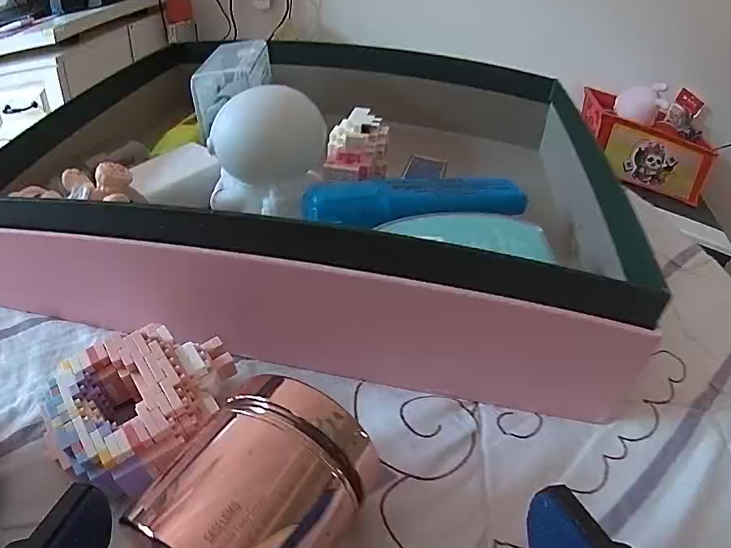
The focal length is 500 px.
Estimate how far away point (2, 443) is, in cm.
15.0
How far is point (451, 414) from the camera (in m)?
0.16
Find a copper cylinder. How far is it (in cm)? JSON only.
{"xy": [264, 490], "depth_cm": 10.5}
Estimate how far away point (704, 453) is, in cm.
14.4
